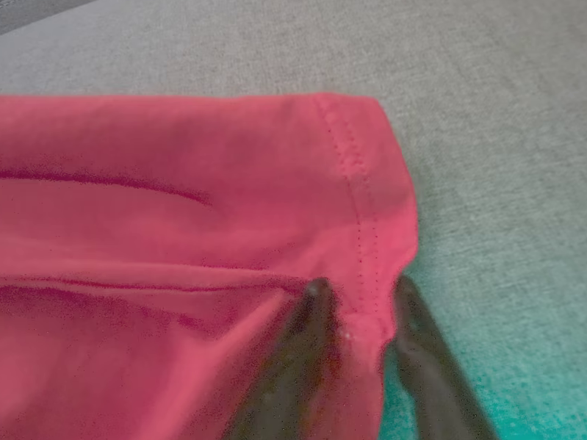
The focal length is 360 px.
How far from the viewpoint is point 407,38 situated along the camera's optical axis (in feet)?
0.475

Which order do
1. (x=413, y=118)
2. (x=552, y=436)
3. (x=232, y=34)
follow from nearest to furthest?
(x=552, y=436) → (x=413, y=118) → (x=232, y=34)

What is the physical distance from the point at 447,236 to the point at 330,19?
115mm

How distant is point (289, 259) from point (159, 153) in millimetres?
47

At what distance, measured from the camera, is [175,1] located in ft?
0.689

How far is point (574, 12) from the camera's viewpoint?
0.133m

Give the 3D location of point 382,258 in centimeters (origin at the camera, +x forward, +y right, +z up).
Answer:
(9.7, 2.4, -1.0)

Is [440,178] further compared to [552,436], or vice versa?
[440,178]

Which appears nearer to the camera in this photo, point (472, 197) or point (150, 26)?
point (472, 197)

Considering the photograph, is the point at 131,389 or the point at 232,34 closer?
the point at 131,389

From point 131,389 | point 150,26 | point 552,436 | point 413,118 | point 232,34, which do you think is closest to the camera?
point 552,436

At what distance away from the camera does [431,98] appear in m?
0.125

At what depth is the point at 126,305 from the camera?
105 millimetres

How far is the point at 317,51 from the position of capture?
15.3 cm

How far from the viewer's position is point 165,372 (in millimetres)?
96

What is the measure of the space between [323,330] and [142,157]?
2.81 inches

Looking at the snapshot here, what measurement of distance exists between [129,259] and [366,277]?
0.219ft

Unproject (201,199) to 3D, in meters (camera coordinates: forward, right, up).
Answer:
(0.114, -0.027, 0.006)

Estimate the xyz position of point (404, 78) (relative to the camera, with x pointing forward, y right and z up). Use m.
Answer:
(0.133, 0.041, 0.052)

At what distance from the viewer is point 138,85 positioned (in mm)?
168

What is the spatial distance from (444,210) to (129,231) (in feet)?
0.300

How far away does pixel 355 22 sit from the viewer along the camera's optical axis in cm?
15.8

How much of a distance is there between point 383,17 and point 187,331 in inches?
5.67
